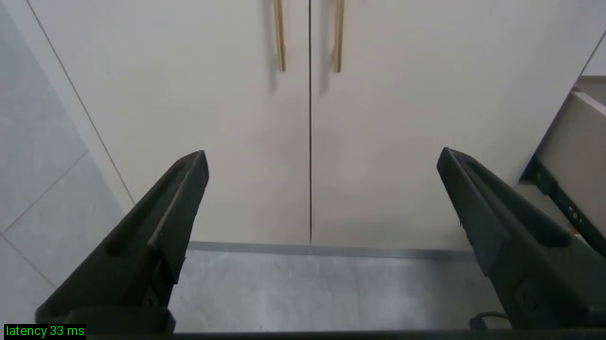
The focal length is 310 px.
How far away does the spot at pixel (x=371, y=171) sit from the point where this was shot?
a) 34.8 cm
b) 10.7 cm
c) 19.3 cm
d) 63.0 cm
d) 63.0 cm
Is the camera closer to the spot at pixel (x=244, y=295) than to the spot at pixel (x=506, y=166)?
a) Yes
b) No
b) No
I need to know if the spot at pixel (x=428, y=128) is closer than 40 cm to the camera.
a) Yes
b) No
b) No
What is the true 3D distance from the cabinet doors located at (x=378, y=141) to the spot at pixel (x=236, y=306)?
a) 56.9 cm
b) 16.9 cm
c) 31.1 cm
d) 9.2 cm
a) 56.9 cm
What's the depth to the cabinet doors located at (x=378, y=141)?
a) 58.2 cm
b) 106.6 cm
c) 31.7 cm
a) 58.2 cm
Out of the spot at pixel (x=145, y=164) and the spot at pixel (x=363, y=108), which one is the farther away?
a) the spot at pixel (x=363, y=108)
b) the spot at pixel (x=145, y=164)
b) the spot at pixel (x=145, y=164)
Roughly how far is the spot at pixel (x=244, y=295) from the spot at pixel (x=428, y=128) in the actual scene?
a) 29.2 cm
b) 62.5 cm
b) 62.5 cm
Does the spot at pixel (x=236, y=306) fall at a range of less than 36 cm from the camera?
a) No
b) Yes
a) No
